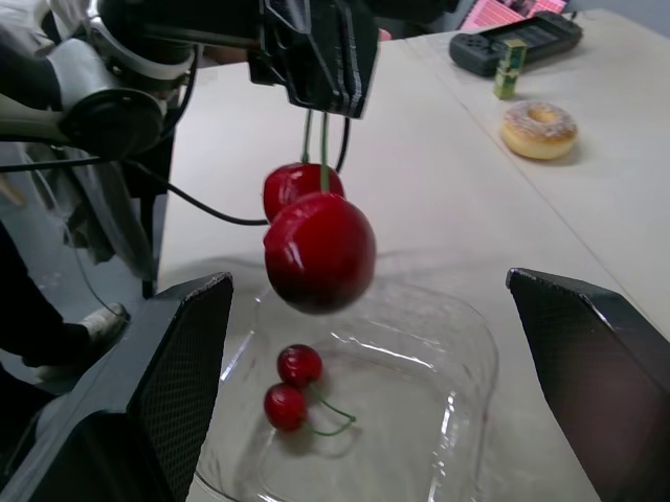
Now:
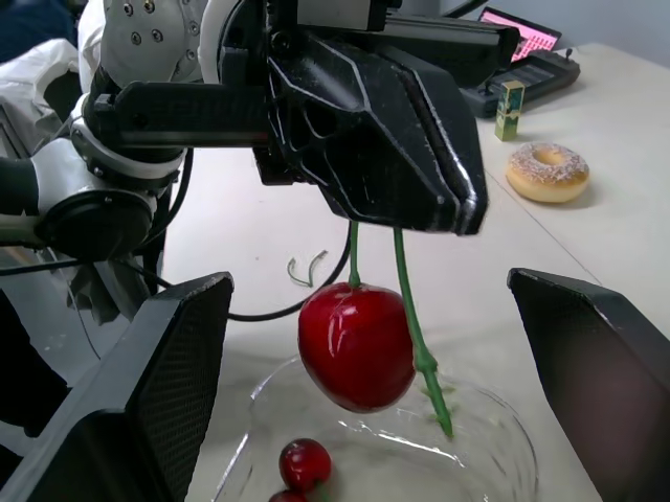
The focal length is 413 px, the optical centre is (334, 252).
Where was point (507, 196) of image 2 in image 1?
[498, 149]
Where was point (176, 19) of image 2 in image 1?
out of view
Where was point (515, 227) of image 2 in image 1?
[503, 179]
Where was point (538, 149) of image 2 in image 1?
[532, 107]
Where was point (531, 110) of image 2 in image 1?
[531, 71]
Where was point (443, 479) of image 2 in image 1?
[419, 382]
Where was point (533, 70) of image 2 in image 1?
[537, 31]
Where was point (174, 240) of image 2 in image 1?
[180, 172]
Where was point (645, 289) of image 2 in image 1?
[613, 238]
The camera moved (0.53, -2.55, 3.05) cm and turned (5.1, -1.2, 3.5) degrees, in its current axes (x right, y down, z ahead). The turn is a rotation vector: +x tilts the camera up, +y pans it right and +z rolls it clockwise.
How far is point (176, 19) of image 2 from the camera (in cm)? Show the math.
Same point in image 1: out of view, so can't triangulate
Estimated depth ≈ 18.5 cm
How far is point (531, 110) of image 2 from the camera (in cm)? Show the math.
Same point in image 1: (531, 71)
Lens distortion: small
Corrected for the turn = (531, 71) rotated by (-5.1, 1.2, -3.5) degrees = (524, 100)
Parallax in y = 100 − 110 = -10 px
Pixels from centre = 100 − 252 = -152 px
Depth = (focal length × move down − pixels from centre × move ahead) / parallax = (413 × (-2.55) − (-152) × 3.05) / (-10) = (-1053.15 − (-463.6)) / (-10) = -589.55 / (-10) = 59.0 cm
